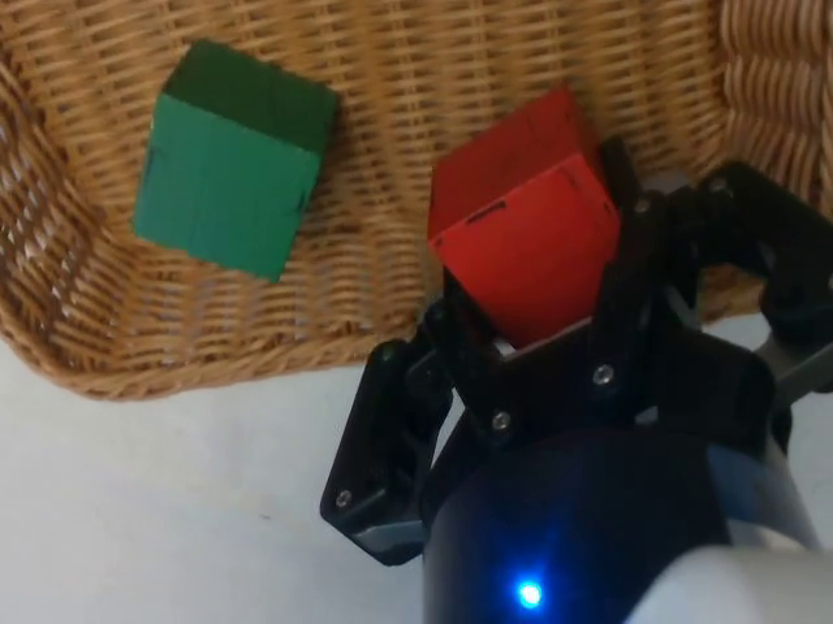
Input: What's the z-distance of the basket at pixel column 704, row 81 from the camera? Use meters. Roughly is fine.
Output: 0.27 meters
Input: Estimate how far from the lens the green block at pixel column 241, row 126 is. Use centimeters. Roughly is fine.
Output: 23 centimeters
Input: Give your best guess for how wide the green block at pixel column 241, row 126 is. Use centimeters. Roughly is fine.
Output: 5 centimeters
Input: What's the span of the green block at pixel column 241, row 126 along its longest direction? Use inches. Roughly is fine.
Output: 3 inches
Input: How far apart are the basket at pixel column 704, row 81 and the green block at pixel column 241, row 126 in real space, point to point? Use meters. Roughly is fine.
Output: 0.15 meters
